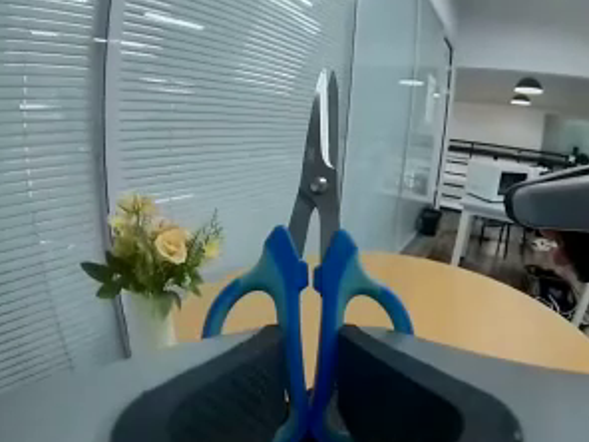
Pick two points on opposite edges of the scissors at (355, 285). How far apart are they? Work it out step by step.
Real span ≈ 6.3 cm
Opposite edges: (265, 243), (405, 309)
Span in the image = √((405 − 265)² + (309 − 243)²) = 155 px
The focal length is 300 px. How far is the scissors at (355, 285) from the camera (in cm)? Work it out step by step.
Depth = focal length × real span / span in the image = 300 × 6.3 / 155 = 12.2 cm
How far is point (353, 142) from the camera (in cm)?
153.7
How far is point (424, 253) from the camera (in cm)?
270.0
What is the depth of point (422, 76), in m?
2.43
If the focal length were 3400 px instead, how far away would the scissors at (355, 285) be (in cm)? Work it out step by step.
Depth = focal length × real span / span in the image = 3400 × 6.3 / 155 = 138.2 cm
